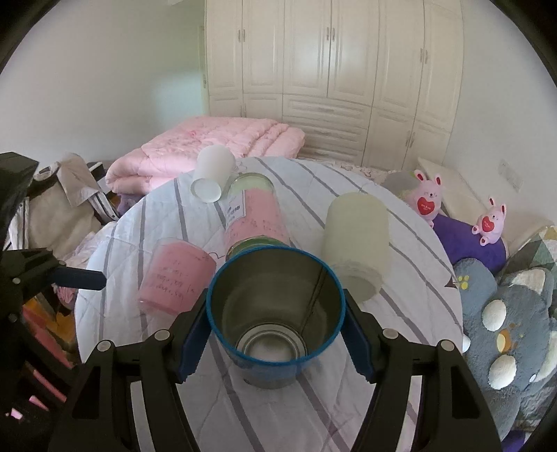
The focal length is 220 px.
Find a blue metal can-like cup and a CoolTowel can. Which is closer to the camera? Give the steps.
Blue metal can-like cup: at (277, 303), depth ≈ 13.7 cm
CoolTowel can: at (254, 218), depth ≈ 20.9 cm
Comparison: 13.7 < 20.9
Answer: blue metal can-like cup
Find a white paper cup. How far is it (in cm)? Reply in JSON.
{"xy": [215, 160], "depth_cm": 32.9}
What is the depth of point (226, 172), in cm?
33.9
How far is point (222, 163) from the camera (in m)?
0.335
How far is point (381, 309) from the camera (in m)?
0.199
